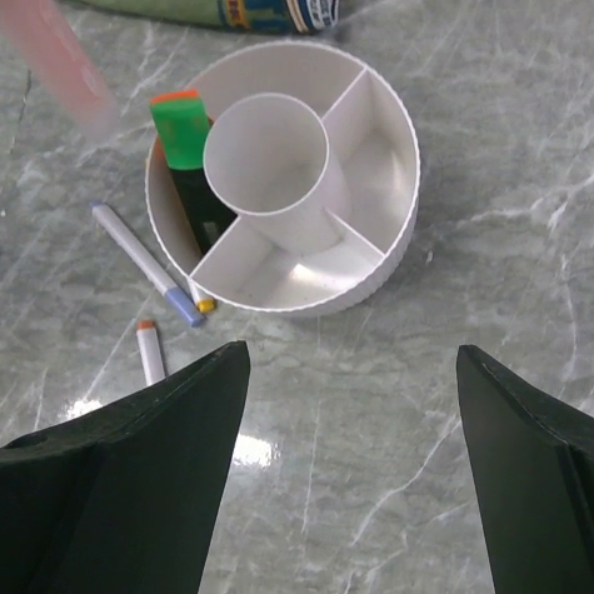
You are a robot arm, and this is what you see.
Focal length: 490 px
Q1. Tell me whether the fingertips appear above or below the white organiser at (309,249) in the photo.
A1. The fingertips appear below the white organiser at (309,249) in the photo.

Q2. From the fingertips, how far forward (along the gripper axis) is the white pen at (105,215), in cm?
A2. 19.1 cm ahead.

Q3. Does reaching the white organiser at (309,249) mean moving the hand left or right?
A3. Going by the photo, left.

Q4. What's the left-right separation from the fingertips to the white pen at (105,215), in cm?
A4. Just about 18.8 cm left.

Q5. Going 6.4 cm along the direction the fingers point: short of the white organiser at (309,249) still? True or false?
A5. True.

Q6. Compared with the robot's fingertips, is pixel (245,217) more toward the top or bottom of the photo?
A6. Pixel (245,217) is nearer the top of the photo than the robot's fingertips.

